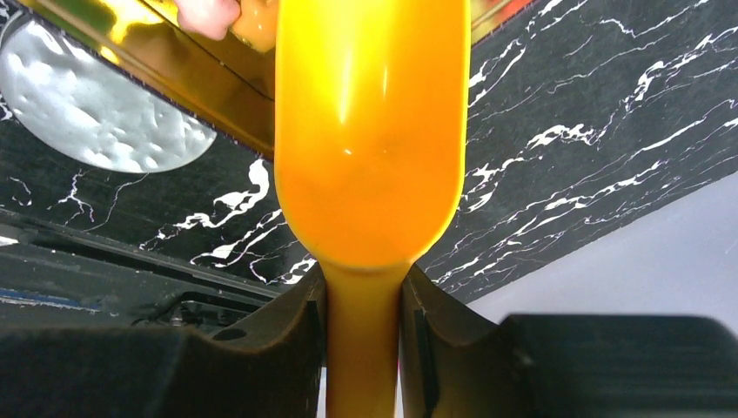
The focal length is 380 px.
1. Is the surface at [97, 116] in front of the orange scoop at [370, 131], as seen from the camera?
no
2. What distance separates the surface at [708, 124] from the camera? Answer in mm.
The camera sees the surface at [708, 124] at a depth of 314 millimeters.
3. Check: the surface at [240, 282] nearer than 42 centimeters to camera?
yes
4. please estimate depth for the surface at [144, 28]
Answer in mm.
The range from the camera to the surface at [144, 28] is 141 millimeters.
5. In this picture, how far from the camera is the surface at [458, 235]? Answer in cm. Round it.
Looking through the camera, the surface at [458, 235] is about 36 centimeters away.
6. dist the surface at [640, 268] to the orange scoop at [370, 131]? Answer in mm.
The surface at [640, 268] and the orange scoop at [370, 131] are 463 millimeters apart.
